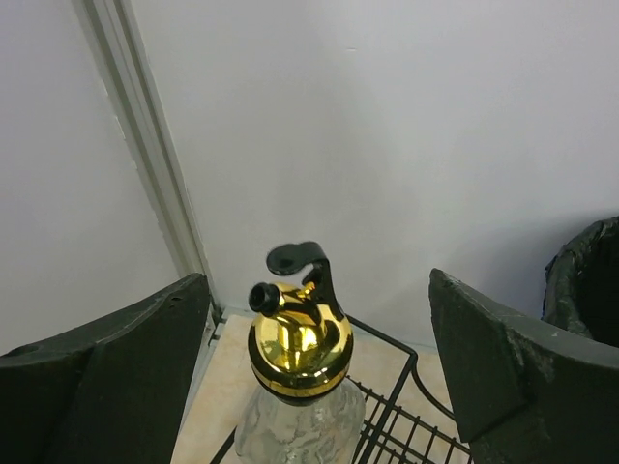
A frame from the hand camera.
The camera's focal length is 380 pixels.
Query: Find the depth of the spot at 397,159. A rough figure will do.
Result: about 37 centimetres
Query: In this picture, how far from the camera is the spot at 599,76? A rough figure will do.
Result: about 28 centimetres
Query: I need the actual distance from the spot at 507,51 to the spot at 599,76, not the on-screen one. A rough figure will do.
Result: about 7 centimetres
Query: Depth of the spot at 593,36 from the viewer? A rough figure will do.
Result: about 27 centimetres
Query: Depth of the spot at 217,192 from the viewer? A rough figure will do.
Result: about 44 centimetres
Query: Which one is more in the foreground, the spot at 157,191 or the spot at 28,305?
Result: the spot at 28,305
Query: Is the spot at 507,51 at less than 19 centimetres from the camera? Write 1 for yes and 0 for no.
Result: 0
